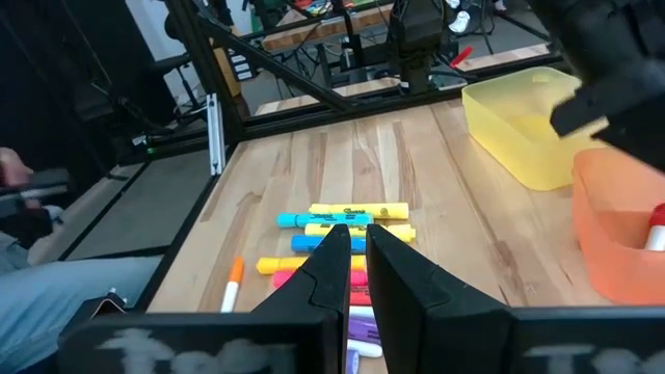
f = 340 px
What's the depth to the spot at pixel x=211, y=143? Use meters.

0.604 meters.

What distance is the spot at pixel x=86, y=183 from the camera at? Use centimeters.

I'd say 265.2 centimeters.

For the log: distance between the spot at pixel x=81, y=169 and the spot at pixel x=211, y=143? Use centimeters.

Roughly 262.1 centimeters.

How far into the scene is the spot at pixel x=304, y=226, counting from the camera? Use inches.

Its depth is about 16.1 inches.

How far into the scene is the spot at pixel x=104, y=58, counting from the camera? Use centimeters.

Close to 245.0 centimeters.

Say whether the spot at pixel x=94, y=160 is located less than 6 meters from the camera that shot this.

Yes.

